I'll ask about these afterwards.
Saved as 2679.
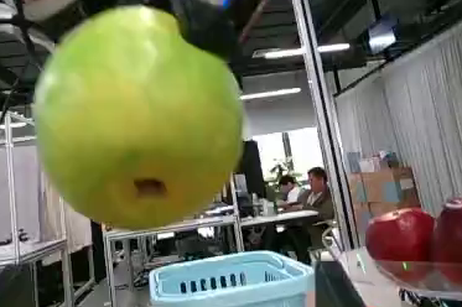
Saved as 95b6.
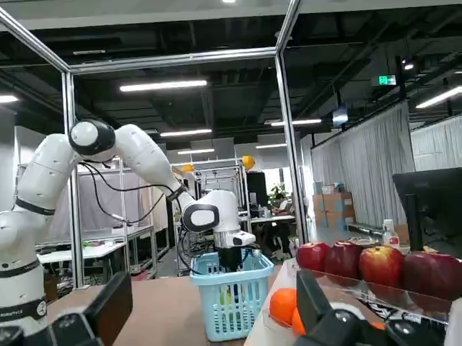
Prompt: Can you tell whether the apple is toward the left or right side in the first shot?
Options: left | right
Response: left

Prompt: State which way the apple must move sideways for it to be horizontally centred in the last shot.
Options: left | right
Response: left

